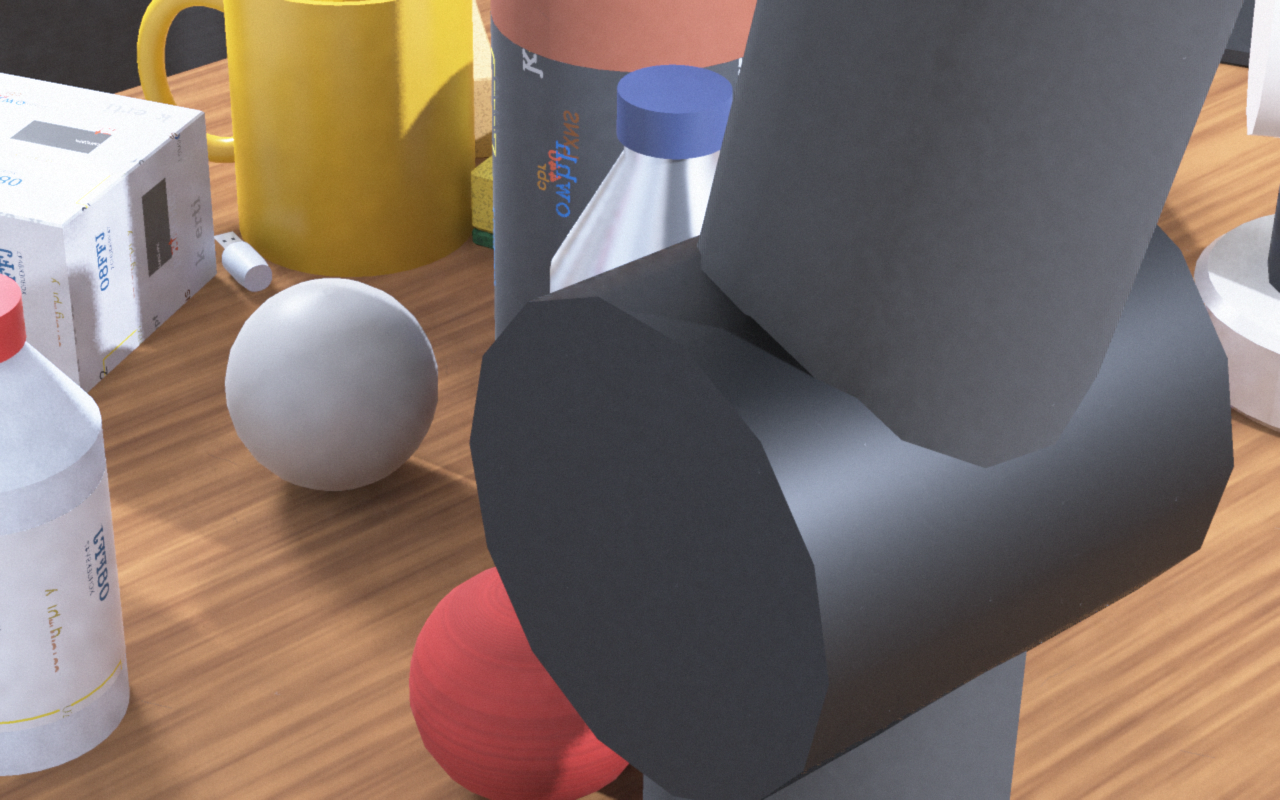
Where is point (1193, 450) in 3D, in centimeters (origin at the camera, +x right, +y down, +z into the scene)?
(11.0, 1.0, 53.2)

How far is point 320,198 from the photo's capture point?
953 millimetres

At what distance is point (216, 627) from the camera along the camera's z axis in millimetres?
785

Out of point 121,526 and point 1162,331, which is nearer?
point 1162,331

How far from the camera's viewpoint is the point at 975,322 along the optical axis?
468mm

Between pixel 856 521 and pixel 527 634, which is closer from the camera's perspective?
pixel 856 521

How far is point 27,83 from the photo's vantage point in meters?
0.950

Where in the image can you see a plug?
(243, 262)

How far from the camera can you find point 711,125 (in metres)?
0.685

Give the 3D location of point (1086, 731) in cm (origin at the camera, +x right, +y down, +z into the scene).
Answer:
(12.5, 9.3, 75.0)

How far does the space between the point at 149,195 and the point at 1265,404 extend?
381 mm

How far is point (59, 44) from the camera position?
141.3 centimetres

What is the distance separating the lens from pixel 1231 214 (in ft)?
3.354

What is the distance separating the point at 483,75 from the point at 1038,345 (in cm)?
58.8

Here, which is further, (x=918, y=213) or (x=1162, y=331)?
(x=1162, y=331)

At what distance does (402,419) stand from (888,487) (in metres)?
0.357

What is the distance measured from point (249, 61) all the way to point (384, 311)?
0.160 metres

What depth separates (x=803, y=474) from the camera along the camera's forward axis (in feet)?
1.551
